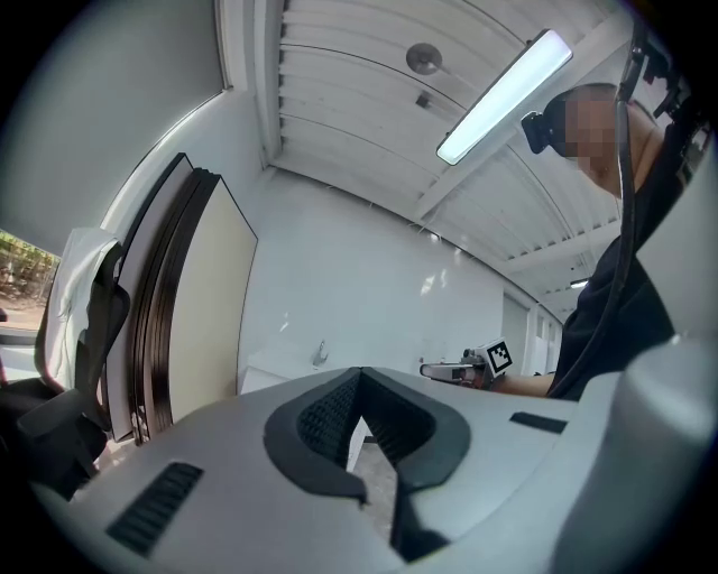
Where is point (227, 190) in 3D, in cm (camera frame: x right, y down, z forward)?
(-88.3, -66.1, 86.4)

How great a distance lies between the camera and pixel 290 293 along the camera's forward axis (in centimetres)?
163.4

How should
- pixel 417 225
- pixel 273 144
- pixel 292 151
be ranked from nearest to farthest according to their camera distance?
pixel 273 144 < pixel 292 151 < pixel 417 225

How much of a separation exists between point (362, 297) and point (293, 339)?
84.1 cm

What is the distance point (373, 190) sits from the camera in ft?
6.404

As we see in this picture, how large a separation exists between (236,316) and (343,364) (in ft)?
3.738

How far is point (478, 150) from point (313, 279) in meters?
1.971

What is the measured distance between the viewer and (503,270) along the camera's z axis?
2.441m

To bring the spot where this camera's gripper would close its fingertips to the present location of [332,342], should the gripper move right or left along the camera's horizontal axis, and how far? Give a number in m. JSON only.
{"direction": "left", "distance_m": 0.275}

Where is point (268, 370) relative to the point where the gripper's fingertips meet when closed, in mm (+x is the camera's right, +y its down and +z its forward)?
(-618, 505, 885)

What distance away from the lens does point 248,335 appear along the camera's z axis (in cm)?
143.9

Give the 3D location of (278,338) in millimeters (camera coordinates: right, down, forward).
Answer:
(-782, 488, 1521)

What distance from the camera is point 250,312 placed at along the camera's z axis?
148.7 cm

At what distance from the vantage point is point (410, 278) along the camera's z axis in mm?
2051

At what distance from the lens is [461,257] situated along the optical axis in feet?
7.893

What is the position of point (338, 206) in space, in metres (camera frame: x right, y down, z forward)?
(-0.258, -1.021, 1.979)

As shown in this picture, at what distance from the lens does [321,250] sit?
5.946 ft

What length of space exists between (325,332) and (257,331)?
0.680m

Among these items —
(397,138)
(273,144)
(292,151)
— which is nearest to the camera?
(397,138)

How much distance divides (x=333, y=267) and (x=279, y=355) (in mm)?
1055

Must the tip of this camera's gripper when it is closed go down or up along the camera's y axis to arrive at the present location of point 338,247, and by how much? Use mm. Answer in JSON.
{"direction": "up", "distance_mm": 520}

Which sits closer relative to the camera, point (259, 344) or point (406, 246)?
point (259, 344)

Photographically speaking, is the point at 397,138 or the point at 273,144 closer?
the point at 397,138

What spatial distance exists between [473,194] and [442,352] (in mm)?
1812

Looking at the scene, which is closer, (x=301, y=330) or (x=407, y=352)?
(x=301, y=330)

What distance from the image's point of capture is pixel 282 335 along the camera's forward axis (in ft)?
5.036

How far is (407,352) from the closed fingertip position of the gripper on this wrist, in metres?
1.958
